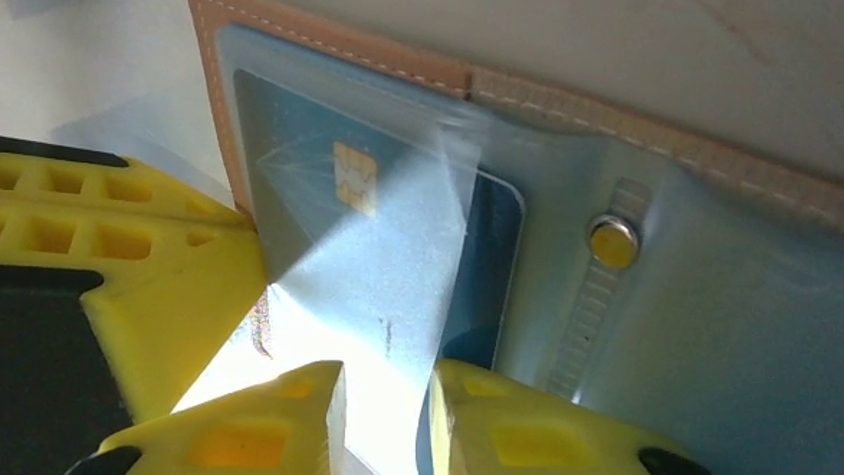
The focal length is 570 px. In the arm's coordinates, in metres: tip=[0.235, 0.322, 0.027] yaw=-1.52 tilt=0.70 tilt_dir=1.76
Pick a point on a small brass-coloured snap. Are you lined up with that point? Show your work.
Small brass-coloured snap: at (614, 241)
Spot straight below the gripper: (412, 365)
Error right in the picture ≈ 0.026 m
Error up in the picture ≈ 0.040 m
Picture right, in the arm's axes = (cos(yaw), sin(yaw)) = (cos(-1.52), sin(-1.52)) = (0.051, -0.999)
Picture up, in the arm's axes = (-sin(yaw), cos(yaw)) = (0.999, 0.051)
Move = error right × picture right + error up × picture up = 0.026 × (0.051, -0.999) + 0.040 × (0.999, 0.051) = (0.041, -0.024) m
Goal = tip + move = (0.235, 0.322) + (0.041, -0.024) = (0.276, 0.298) m
Length of the move = √(0.041² + (-0.024)²) = 0.048 m
Lined up (within 0.02 m)? 0.048 ≥ 0.02, so no
